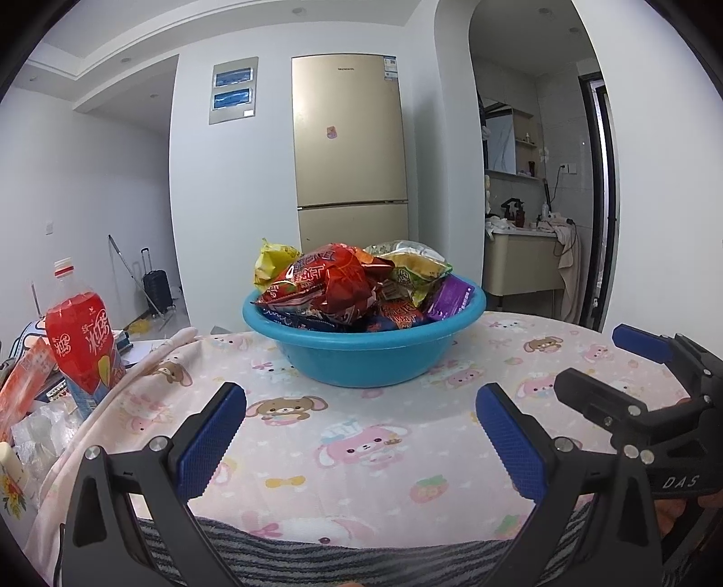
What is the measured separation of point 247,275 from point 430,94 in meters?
1.651

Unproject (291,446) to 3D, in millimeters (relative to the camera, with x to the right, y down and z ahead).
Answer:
(-69, 138, 241)

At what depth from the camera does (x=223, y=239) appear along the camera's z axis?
164.8 centimetres

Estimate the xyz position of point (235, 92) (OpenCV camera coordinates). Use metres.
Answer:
(-0.838, -1.410, 1.298)

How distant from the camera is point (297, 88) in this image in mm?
988

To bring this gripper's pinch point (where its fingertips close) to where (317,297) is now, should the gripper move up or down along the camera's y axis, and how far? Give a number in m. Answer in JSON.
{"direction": "up", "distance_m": 0.042}

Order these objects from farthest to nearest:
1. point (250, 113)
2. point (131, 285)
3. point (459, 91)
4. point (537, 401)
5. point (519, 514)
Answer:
point (131, 285), point (250, 113), point (459, 91), point (537, 401), point (519, 514)

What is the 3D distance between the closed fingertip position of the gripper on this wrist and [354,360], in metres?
0.153

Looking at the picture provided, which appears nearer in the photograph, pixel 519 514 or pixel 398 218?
pixel 519 514

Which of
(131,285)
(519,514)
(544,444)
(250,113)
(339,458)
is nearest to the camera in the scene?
(544,444)

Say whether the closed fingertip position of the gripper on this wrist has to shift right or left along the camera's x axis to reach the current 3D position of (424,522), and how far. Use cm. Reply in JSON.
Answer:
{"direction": "right", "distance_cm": 4.6}

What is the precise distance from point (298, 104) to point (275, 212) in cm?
76.1

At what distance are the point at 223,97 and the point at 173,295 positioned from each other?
108.75 inches

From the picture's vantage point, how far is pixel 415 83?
1.395 meters

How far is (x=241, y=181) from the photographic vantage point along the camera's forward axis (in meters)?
1.542

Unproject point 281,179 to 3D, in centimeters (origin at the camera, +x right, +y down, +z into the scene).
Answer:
(-51.1, -79.8, 158.5)

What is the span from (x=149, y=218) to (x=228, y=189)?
2.026m

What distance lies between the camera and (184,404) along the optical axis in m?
0.285

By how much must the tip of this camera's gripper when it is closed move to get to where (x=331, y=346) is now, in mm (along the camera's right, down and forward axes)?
(-28, 3, 121)

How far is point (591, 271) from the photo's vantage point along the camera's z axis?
157.4 cm

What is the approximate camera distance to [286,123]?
145.8 centimetres

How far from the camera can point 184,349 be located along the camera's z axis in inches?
14.49

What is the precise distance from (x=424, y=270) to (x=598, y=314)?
7.483 ft

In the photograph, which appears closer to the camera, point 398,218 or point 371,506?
point 371,506

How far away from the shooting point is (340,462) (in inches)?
8.73

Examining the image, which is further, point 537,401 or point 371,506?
point 537,401

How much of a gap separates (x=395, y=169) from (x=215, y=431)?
4.337 feet
